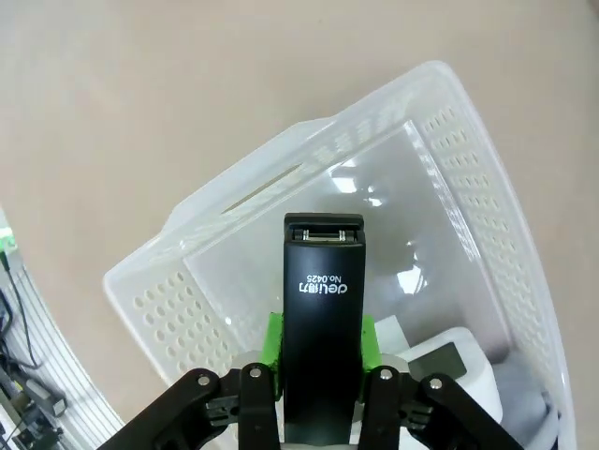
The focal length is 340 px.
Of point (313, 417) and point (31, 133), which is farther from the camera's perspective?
point (31, 133)

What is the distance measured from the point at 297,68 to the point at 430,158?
0.341 feet

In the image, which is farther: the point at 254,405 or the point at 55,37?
the point at 55,37

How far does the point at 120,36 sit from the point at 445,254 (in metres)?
0.318

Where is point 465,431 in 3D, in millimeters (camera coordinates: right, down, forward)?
(46, 52, 73)

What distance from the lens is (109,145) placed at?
264 millimetres

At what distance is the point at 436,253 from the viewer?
7.98 inches

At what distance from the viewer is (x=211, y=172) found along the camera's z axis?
0.239 m

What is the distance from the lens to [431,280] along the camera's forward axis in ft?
0.679

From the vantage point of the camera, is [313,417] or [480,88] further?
[480,88]

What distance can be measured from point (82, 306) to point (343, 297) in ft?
1.085

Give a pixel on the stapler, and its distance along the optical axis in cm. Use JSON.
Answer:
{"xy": [323, 314], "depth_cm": 10.3}

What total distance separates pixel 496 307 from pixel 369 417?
0.539 feet

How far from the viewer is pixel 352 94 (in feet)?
0.658

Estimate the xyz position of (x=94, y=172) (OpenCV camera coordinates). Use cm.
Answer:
(-18.5, -5.9, 27.5)

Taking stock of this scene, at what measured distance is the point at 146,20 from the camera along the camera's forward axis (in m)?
0.231

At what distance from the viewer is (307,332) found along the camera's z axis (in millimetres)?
104

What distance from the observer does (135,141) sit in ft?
0.836
